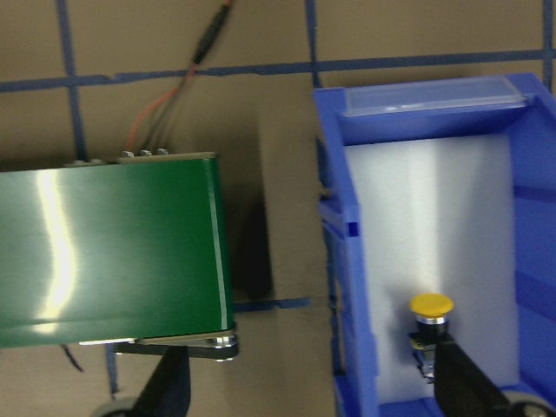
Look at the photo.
To push the white foam off the farther of the photo's left and right edges, which side of it do I poke, left or right? Answer: Right
Which answer, right or left, is the true side of the gripper where the white foam sits in the camera view? Answer: Right
